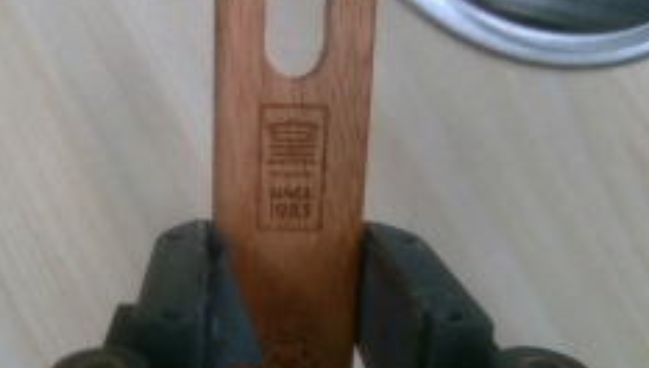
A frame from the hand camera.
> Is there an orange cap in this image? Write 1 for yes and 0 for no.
0
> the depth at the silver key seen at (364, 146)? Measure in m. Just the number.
not found
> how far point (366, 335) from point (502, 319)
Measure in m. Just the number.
0.099
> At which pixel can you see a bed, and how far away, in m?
not visible
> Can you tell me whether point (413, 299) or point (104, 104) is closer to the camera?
point (413, 299)
